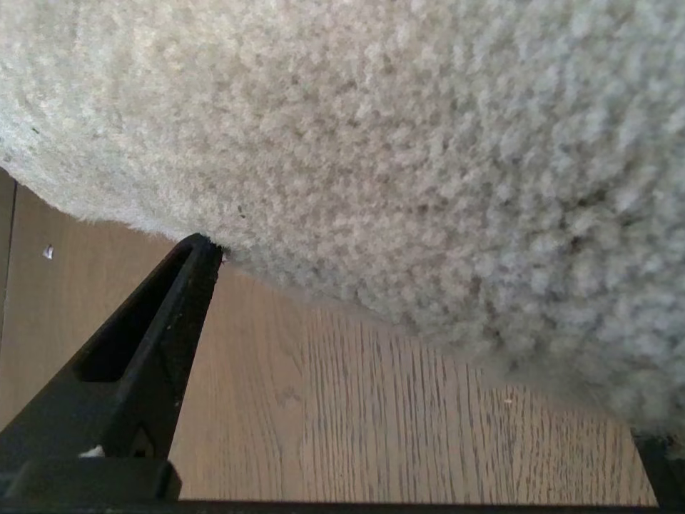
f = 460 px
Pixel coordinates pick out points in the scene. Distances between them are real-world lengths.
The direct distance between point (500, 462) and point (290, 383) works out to 5.3 inches.
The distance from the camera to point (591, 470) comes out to 7.2 inches.
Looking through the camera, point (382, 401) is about 9.7 inches away.
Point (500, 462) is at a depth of 8.0 inches.
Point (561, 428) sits 7.4 inches from the camera.
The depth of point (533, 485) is 7.6 inches.
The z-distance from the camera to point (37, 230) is 21.5 inches.
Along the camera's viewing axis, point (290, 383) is 11.3 inches out.
